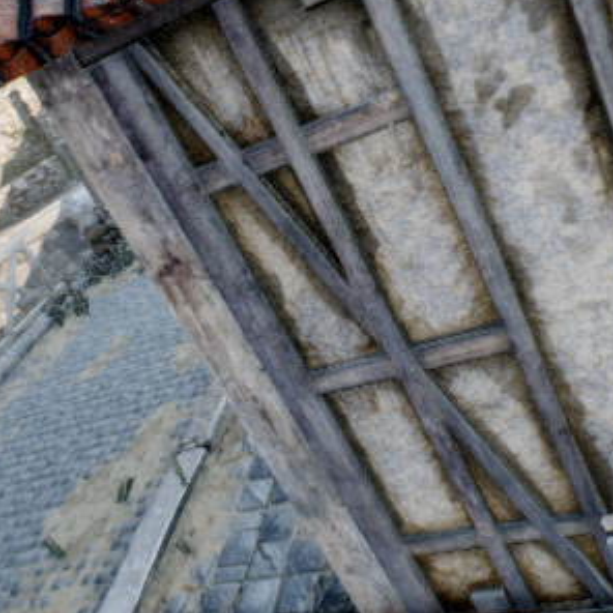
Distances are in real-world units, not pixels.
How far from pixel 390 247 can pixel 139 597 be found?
312 cm

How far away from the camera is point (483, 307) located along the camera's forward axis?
2220mm

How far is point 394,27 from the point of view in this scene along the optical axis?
173 cm

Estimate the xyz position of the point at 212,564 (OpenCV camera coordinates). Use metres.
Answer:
(-0.56, 1.50, 4.28)

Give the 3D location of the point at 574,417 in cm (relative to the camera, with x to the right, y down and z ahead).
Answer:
(94, 37, 240)

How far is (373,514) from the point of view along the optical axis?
2.85m

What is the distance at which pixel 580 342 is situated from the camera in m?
2.22

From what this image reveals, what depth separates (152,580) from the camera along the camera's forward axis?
441 cm

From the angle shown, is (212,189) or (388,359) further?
(388,359)

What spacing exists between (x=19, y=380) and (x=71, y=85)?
6.97 meters

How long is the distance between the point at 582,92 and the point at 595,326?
786mm

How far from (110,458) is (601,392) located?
4.48m

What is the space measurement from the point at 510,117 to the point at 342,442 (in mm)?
1409

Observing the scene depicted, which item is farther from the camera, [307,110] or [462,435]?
[462,435]

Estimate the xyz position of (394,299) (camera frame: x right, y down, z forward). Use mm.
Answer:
(301, -39, 2278)

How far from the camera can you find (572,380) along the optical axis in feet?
7.58

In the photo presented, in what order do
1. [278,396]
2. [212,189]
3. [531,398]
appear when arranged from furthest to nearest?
[278,396] > [531,398] > [212,189]

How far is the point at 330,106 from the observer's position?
6.33 ft

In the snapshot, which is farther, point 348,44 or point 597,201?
point 597,201

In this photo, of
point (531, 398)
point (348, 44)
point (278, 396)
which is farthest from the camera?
point (278, 396)

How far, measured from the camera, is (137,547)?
463cm

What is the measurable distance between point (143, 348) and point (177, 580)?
3.43 m

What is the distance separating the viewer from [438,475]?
270cm
